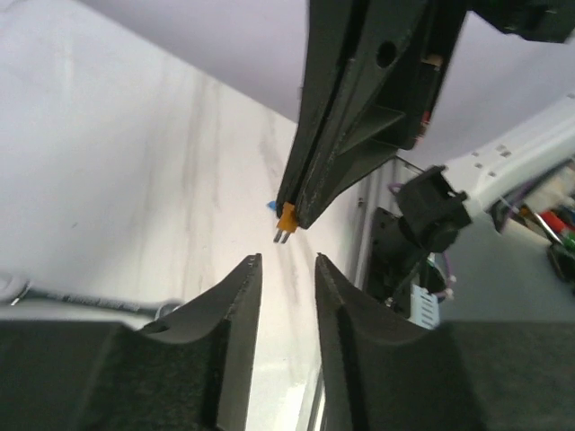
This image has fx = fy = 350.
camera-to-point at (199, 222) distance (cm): 42.9
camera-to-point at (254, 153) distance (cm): 56.2
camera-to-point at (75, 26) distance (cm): 59.0
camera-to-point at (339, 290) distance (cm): 10.7
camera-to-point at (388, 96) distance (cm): 18.0
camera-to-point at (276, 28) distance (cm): 63.1
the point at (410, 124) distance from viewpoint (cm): 18.8
